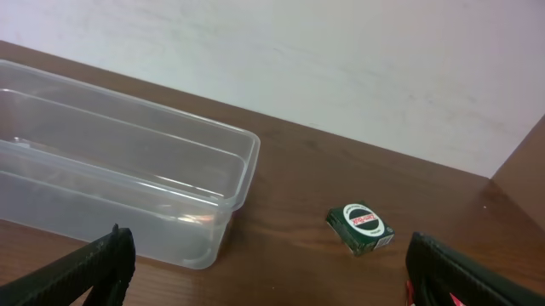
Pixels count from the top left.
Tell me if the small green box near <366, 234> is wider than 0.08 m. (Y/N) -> N.
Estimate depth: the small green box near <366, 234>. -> 33.6 cm.
